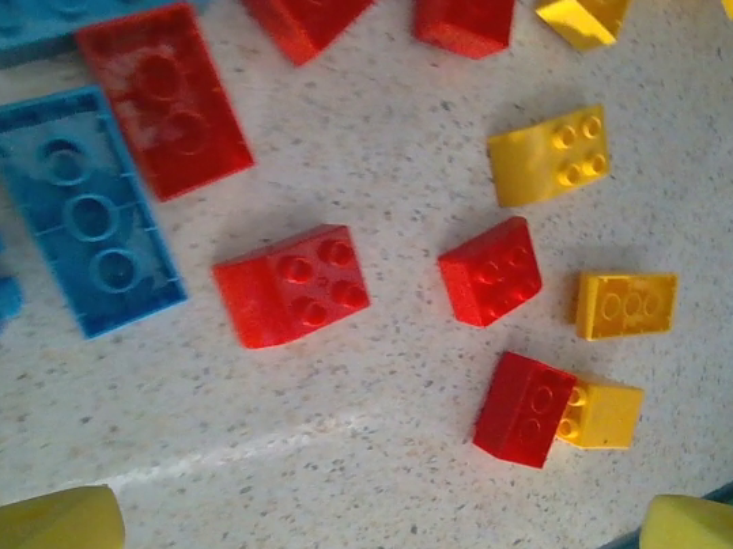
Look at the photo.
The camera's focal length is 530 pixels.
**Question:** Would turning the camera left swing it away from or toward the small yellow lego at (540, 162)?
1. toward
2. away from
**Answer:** 2

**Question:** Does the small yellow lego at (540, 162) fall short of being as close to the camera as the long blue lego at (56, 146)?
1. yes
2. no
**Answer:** 1

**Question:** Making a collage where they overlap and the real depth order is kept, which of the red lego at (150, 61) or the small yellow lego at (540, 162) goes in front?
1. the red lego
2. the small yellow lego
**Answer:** 1

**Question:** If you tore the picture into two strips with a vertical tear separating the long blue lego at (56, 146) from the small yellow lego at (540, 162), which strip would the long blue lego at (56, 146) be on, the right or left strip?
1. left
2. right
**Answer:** 1

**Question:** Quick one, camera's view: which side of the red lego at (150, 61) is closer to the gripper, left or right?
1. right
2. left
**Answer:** 1

